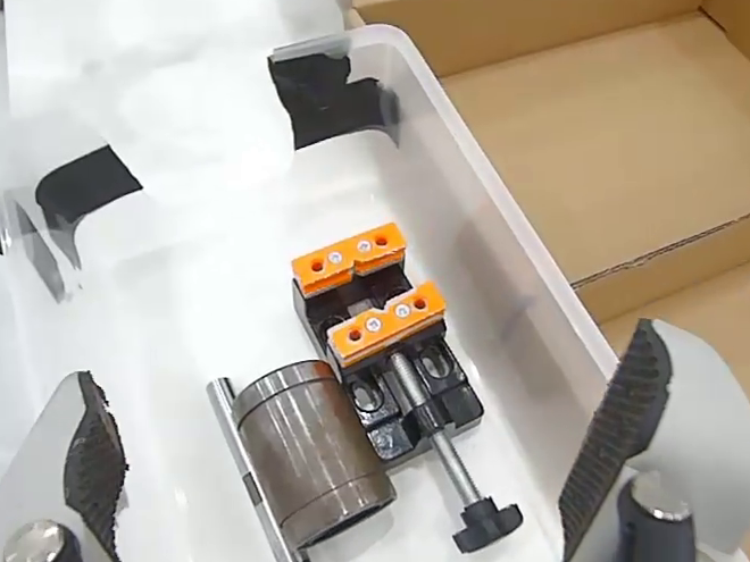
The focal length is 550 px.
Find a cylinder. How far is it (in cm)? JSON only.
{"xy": [317, 466], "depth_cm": 22.5}
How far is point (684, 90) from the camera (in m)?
0.397
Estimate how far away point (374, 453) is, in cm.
23.8
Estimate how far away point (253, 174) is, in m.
0.350
